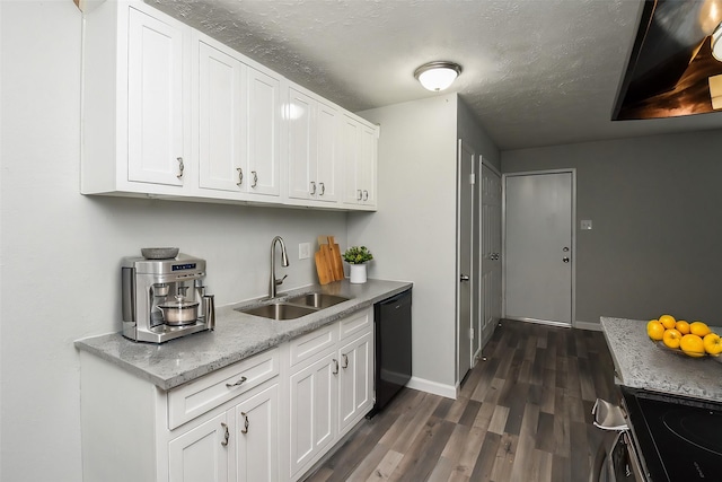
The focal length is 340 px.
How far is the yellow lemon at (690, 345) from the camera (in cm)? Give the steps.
Opposite edges: (679, 347), (704, 347)
Physical span ≈ 7.8 cm
Span in pixels = 704 - 679 = 25 px
Depth = focal length * physical span / span in pixels = 340 * 7.8 / 25 = 106.1 cm
